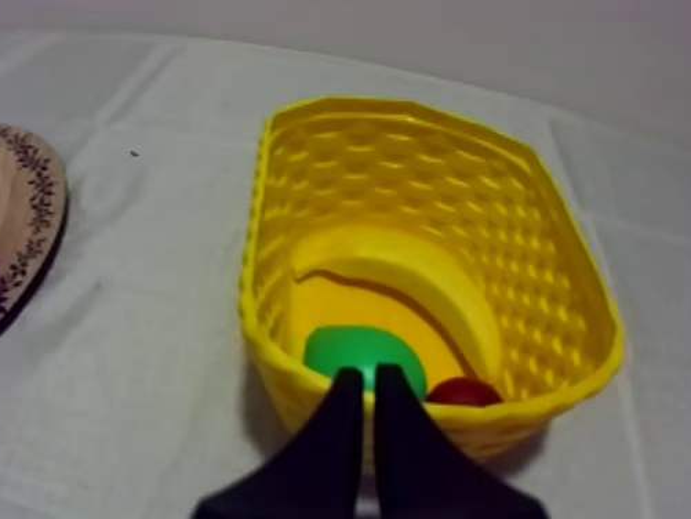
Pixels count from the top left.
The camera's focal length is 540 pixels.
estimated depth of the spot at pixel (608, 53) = 56.4 cm.
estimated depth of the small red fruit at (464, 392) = 26.9 cm.
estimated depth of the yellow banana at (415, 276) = 35.6 cm.
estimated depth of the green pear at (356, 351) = 26.5 cm.
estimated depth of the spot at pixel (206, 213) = 38.6 cm.
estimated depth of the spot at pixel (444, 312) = 34.0 cm.
